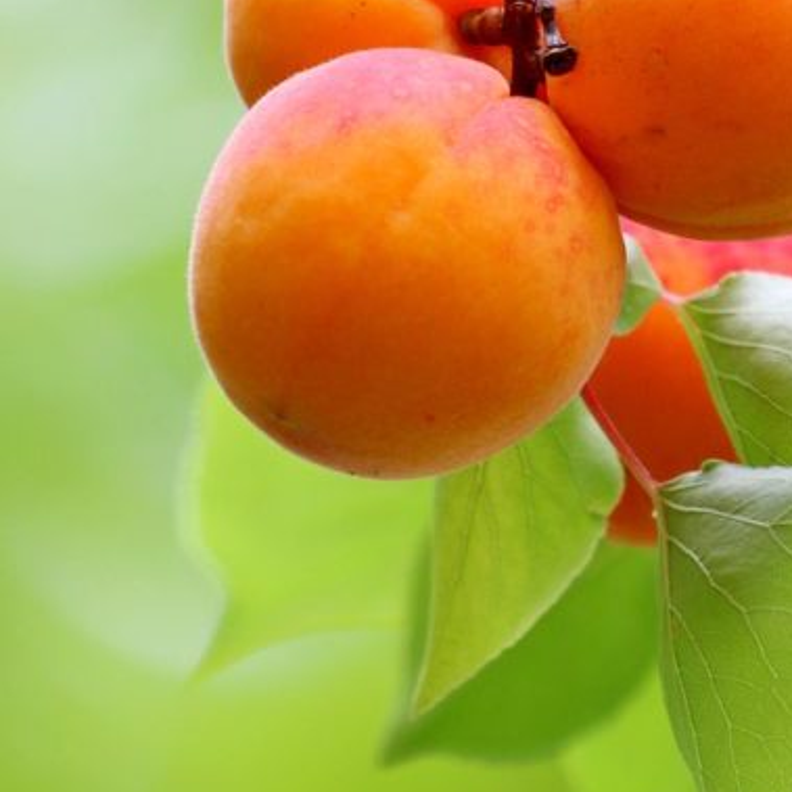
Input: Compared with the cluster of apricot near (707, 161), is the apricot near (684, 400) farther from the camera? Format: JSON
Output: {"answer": true}
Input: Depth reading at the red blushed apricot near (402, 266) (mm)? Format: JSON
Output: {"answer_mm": 347}
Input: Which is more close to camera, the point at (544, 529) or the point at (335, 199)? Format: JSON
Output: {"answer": "point at (335, 199)"}
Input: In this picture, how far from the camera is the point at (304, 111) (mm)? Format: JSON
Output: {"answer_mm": 353}
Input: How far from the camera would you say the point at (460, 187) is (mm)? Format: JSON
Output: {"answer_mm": 348}
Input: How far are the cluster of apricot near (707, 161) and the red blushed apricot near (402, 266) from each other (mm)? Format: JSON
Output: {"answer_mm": 34}
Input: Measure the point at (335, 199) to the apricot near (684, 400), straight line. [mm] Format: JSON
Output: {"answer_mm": 85}
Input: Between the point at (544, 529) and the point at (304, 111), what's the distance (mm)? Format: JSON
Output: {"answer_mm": 70}
